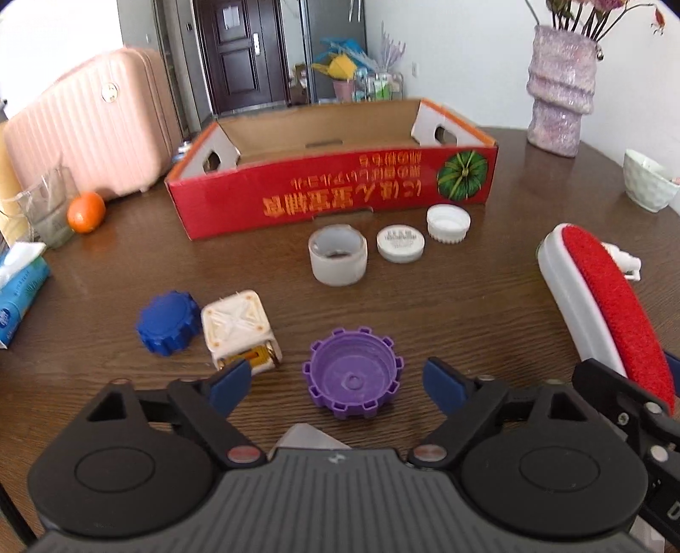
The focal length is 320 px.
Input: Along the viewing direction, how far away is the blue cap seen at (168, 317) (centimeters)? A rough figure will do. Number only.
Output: 21
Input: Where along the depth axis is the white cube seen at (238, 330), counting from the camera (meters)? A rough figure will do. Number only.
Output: 0.18
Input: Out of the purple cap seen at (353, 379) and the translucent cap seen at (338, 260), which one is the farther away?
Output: translucent cap
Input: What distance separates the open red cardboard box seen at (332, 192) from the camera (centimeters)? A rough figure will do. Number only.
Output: 29
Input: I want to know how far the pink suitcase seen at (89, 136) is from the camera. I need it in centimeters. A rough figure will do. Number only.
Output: 32
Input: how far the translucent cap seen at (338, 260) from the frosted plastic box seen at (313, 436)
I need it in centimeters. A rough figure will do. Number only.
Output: 13
